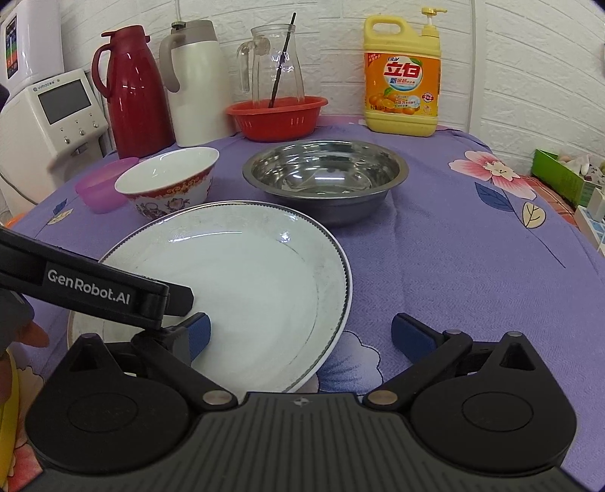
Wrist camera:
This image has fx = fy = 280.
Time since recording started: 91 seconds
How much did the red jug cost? The photo can't tell me that.
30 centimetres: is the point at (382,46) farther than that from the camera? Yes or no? yes
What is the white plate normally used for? Serving food.
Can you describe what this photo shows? A black gripper with blue pads is in the foreground, over a table with a purple floral cloth. Dishes and a metal bowl sit on the table, with jugs and a large yellow pump bottle further back. A white brick-patterned wall is behind them.
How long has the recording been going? 91 seconds.
